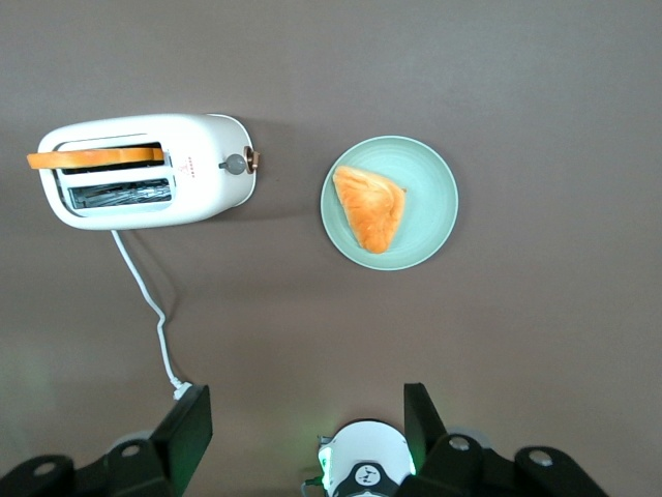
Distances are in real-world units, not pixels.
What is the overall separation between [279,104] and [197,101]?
0.406ft

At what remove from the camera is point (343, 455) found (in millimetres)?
683

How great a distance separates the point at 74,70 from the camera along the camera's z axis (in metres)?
0.587

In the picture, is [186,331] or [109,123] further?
[186,331]

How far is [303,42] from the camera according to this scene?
0.551 meters

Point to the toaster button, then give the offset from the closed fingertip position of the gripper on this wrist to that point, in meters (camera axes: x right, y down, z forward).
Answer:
(236, 163), offset (-0.108, -0.156, 0.318)

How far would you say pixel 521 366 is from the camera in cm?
65.8

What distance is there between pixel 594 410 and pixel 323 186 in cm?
59.1

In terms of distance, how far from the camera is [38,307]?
0.704 m

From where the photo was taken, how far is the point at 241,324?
680mm

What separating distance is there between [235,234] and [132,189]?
163 mm

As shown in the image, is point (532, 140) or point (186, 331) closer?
point (532, 140)

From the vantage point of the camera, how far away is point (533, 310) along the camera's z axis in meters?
0.630

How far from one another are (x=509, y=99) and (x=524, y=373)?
1.430 feet

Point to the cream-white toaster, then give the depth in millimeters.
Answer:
(145,171), 463 millimeters

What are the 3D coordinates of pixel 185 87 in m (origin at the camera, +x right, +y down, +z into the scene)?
(-0.219, -0.237, 0.580)

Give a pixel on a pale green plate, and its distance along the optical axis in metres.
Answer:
[439, 178], 0.578 metres

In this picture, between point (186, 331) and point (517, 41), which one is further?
point (186, 331)

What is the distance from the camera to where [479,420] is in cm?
69.3

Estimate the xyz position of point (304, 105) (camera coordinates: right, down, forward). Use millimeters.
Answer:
(-44, -208, 574)
